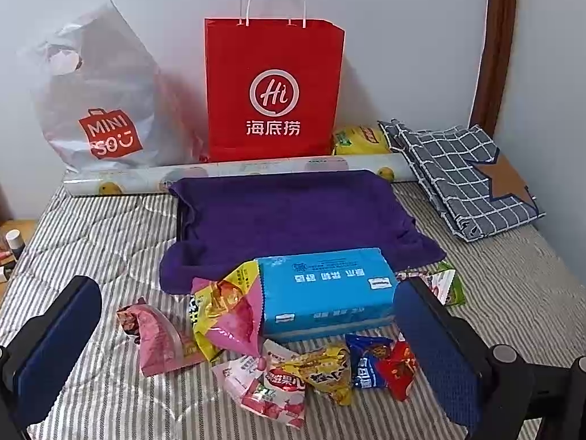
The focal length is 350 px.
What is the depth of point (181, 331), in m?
0.360
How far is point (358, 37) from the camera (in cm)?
67.1
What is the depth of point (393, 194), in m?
0.562
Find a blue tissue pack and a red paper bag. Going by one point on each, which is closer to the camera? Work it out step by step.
Blue tissue pack: at (328, 294), depth ≈ 33.8 cm
Red paper bag: at (271, 71), depth ≈ 56.2 cm
Depths: 33.8 < 56.2
Answer: blue tissue pack
